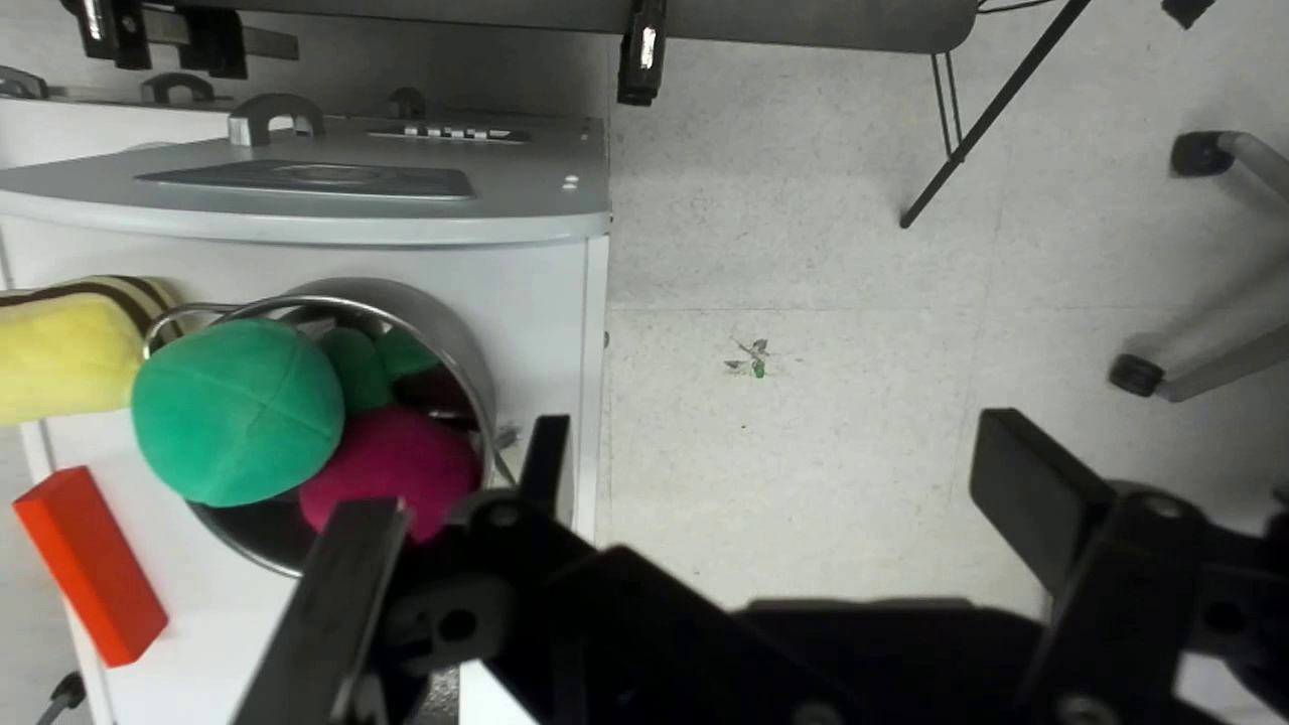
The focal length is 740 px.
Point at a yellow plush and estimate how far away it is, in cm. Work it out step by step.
Location: (74, 323)
Edges: (75, 280), (94, 410)
Apparent span = √((94 − 75)² + (410 − 280)²) = 131 px
Physical span ≈ 4.8 cm
Distance = focal length × physical span / apparent span = 740 × 4.8 / 131 = 27.1 cm
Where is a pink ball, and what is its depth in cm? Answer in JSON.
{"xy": [405, 459], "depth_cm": 26.9}
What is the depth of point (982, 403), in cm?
116.4
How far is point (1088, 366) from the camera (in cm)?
115.0
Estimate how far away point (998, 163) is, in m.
1.052
